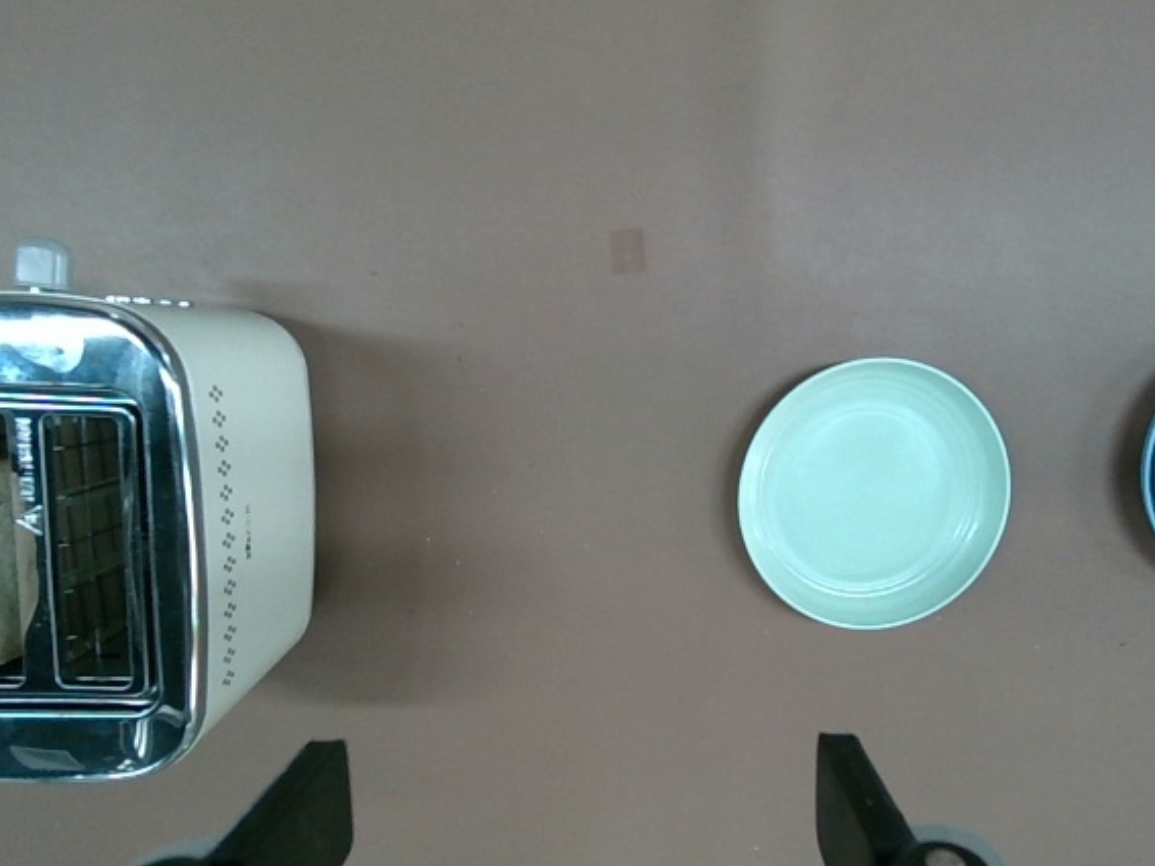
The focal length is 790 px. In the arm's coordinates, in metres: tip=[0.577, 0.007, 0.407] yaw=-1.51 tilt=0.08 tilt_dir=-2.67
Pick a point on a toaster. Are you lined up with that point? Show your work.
Toaster: pixel (149, 453)
Going straight down, the gripper lands at: (604, 449)
Offset right in the image ≈ -0.217 m
Offset up in the image ≈ 0.033 m
Image right, in the arm's axes = (cos(yaw), sin(yaw)) = (cos(-1.51), sin(-1.51)) = (0.061, -0.998)
Image up, in the arm's axes = (-sin(yaw), cos(yaw)) = (0.998, 0.061)
Move = offset right × image right + offset up × image up = -0.217 × (0.061, -0.998) + 0.033 × (0.998, 0.061) = (0.020, 0.219) m
New position = tip + move = (0.577, 0.007) + (0.020, 0.219) = (0.597, 0.226) m
Distance to move = √(0.020² + 0.219²) = 0.220 m
Lined up (within 0.02 m)? 0.220 ≥ 0.02, so no
